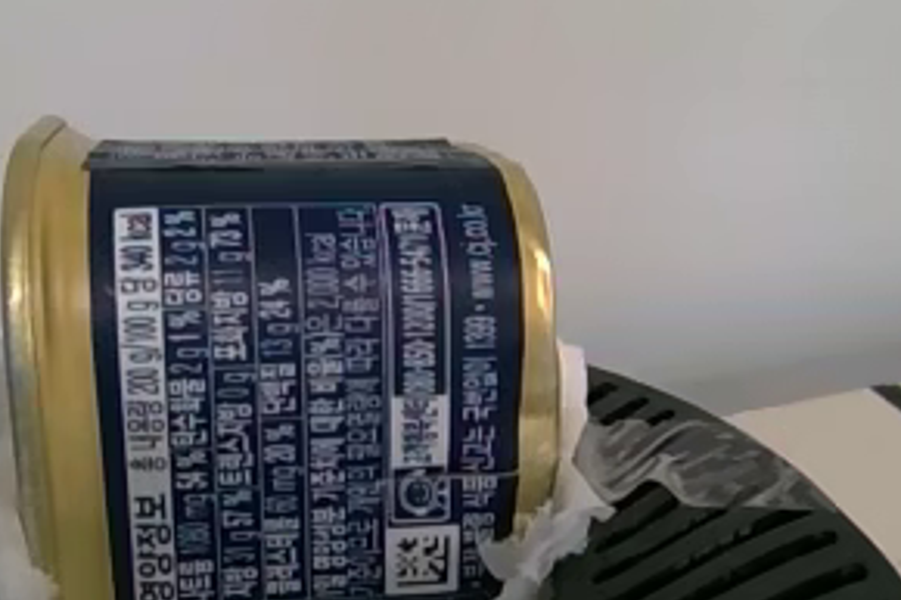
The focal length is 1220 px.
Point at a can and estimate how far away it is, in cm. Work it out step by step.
Pixel: (312, 567)
Edge pixels: (48, 577), (512, 533)
Size in the image = sqrt((512 - 48)^2 + (577 - 533)^2) = 466 px
Physical size ≈ 4.0 cm
Distance = focal length * physical size / size in the image = 1220 * 4.0 / 466 = 10.5 cm
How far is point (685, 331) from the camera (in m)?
0.55
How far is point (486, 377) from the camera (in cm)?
10.4
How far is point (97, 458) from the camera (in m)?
0.10
